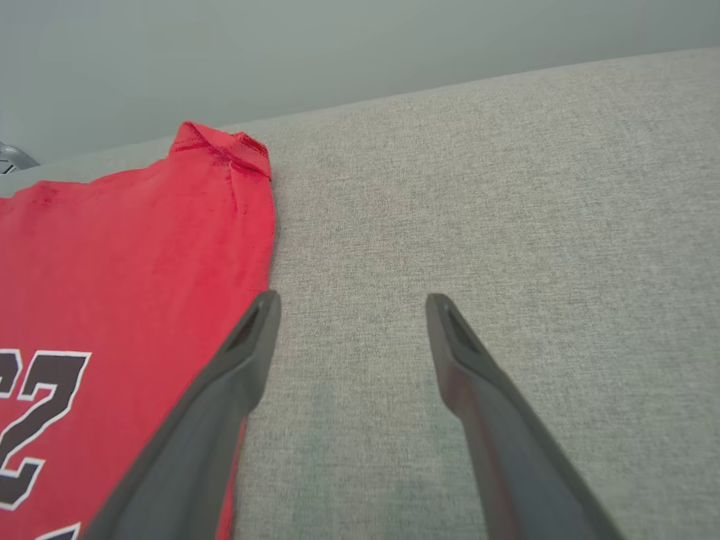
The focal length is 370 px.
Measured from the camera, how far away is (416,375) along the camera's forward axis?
164mm

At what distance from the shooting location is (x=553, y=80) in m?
0.264

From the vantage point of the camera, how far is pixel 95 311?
0.702 feet

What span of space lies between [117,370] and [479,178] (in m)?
0.228

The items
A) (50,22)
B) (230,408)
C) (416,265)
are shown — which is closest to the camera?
(230,408)

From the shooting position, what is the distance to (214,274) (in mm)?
209

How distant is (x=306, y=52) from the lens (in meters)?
0.438

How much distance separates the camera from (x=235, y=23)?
1.345 feet

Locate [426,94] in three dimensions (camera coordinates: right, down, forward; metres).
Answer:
(0.051, -0.134, 0.283)

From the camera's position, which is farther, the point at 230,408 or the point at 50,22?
the point at 50,22

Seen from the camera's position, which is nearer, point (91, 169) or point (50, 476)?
point (50, 476)

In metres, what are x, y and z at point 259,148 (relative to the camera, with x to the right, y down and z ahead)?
(-0.067, -0.082, 0.243)

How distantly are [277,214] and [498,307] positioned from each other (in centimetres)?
13.9

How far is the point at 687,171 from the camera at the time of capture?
0.643ft

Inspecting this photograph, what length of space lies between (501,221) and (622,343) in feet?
0.254

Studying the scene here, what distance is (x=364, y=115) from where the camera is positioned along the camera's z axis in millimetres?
280

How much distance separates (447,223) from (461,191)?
0.025m

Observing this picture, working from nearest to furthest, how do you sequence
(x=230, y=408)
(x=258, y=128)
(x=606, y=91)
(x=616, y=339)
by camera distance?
(x=230, y=408) < (x=616, y=339) < (x=606, y=91) < (x=258, y=128)

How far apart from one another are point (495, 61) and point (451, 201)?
1.075ft

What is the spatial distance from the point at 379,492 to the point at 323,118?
26.0 centimetres

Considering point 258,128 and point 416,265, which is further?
point 258,128

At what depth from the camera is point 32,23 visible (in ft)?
1.352

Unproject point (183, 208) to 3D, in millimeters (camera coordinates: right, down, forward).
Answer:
(-119, -41, 240)
